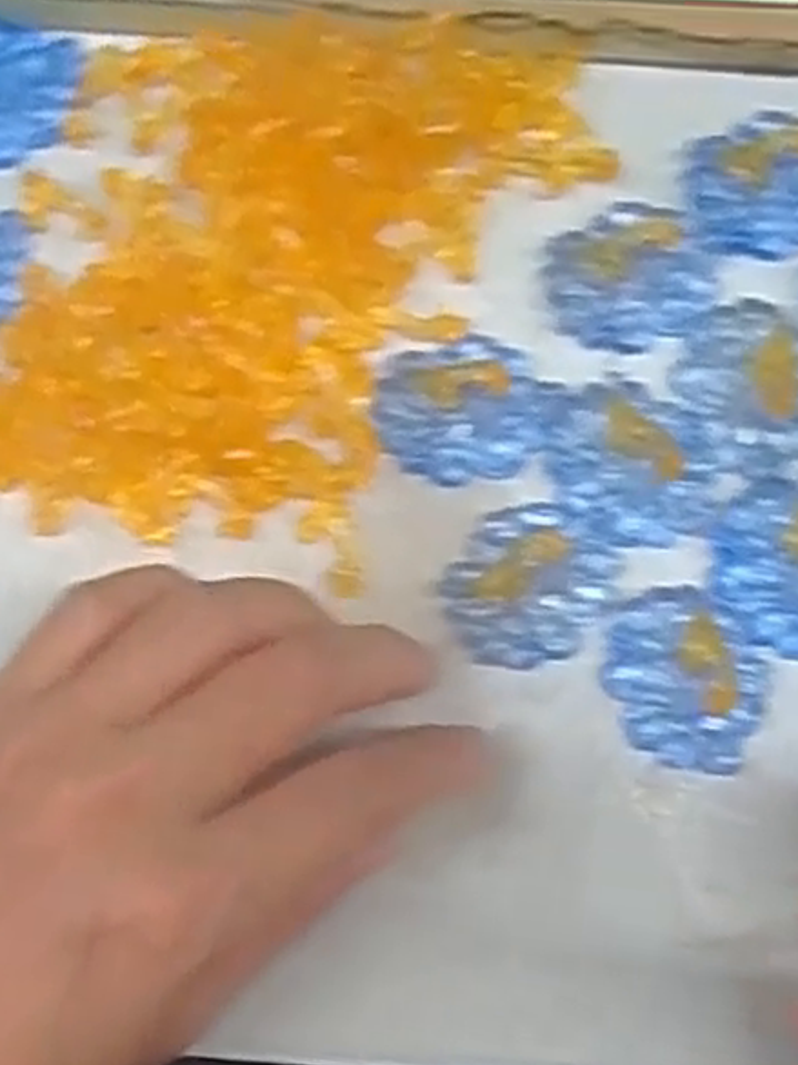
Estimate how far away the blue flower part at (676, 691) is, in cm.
26.3
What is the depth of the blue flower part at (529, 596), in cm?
26.3
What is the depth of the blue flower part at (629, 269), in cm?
27.4
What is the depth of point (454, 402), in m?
0.270
